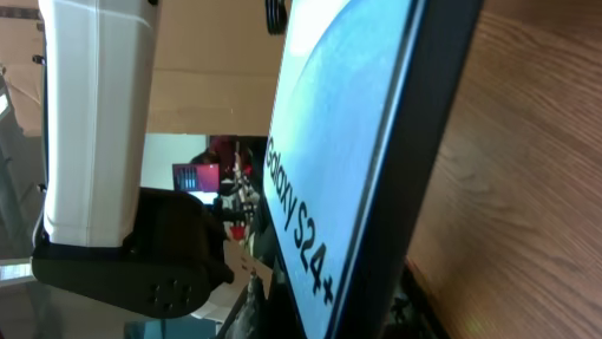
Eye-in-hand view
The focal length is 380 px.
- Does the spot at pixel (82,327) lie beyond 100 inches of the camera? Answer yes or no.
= yes
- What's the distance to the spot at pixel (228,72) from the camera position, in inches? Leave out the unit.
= 32.4
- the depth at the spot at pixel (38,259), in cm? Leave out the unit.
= 25.2
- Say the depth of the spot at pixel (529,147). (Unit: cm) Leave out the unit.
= 36.3
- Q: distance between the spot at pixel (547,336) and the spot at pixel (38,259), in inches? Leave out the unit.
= 16.5
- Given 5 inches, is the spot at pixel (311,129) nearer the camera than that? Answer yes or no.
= yes
